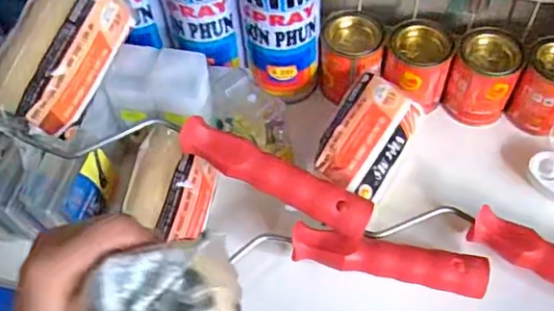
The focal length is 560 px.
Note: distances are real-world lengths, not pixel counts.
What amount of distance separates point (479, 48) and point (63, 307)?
405 millimetres

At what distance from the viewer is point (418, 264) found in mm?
403

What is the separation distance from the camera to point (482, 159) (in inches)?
18.95

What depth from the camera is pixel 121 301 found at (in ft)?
0.571

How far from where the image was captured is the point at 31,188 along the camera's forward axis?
0.412 m

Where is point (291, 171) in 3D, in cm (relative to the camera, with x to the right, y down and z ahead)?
(1.1, 1.2, 39.9)

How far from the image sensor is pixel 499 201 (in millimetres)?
452

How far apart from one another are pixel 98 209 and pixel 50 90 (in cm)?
11.3

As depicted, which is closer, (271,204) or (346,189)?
(346,189)

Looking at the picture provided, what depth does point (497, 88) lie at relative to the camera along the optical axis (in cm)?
46.5

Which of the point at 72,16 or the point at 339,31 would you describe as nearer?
the point at 72,16

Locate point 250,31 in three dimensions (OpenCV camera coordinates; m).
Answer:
(-0.022, -0.103, 0.470)

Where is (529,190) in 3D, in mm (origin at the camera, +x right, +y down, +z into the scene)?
(207, 28, 450)

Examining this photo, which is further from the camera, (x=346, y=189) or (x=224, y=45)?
(x=224, y=45)

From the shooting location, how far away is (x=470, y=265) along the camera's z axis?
0.394 metres

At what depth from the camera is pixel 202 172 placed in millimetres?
426

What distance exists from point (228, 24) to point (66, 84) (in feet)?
0.487

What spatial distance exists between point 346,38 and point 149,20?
17.1 cm

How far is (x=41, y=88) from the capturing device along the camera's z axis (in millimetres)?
371

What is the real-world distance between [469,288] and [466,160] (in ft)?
0.432

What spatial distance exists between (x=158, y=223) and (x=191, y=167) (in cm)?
4.9

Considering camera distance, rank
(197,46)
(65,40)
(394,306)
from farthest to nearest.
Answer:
(197,46) > (394,306) > (65,40)

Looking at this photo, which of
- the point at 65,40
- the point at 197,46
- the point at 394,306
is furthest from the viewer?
the point at 197,46
